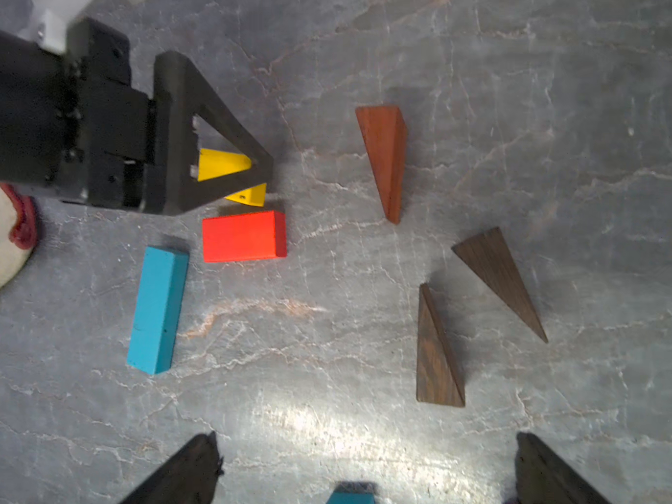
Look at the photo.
How wide does the teal bar at (164, 263) measure in cm?
3.3
Check the length of the teal bar at (164, 263). Report lengths in cm.
9.1
